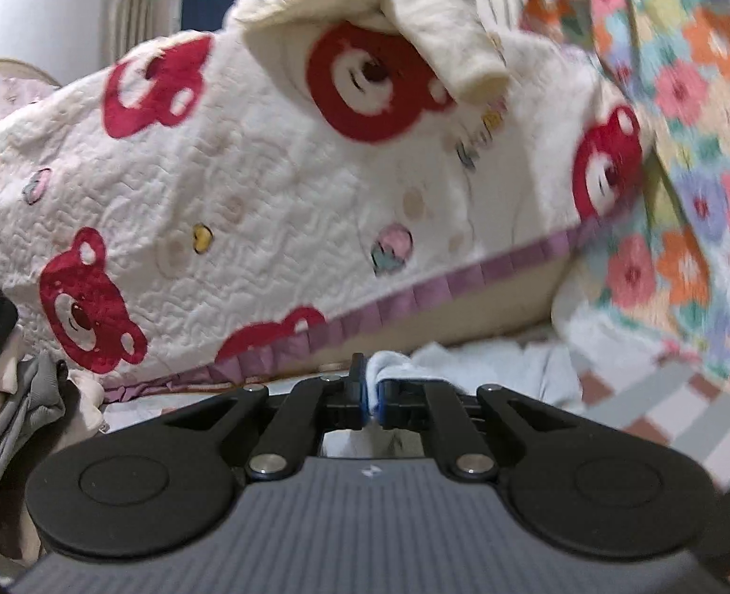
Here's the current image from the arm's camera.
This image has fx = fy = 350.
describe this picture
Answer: A black and grey gripper holds a bit of white fabric in front of a draped bear-print quilt, with a colourful floral cloth on the right and a pile of clothes on the left.
how far away is the bear-print quilt seen at [280, 186] from the camera in this shot
In m, please. No need to be exact.
Answer: 0.48m
Please identify which of the spot at [124, 397] and the spot at [547, 499] is nearest the camera.
Answer: the spot at [547, 499]
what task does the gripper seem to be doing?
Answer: It seems to be picking up or handling a piece of white cloth, maybe sorting or folding laundry.
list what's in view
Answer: A white quilt with red bears and a purple ruffled edge, a floral cloth, some white fabric, a pile of grey and beige clothes, and a black and grey gripper.
